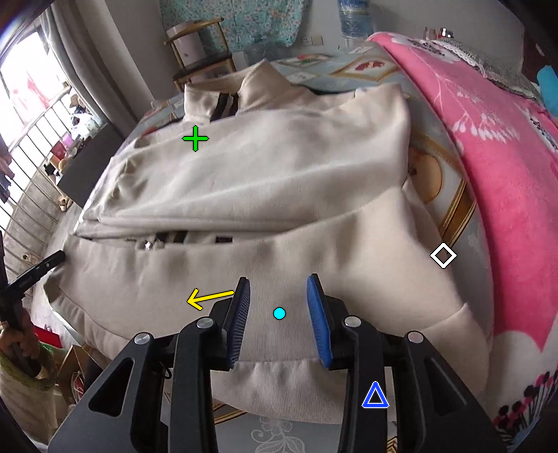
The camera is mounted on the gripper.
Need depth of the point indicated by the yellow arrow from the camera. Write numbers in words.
Fourteen centimetres.

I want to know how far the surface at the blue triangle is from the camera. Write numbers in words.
Four centimetres.

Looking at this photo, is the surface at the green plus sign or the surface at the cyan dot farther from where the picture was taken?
The surface at the green plus sign.

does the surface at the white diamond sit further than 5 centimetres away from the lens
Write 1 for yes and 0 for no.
1

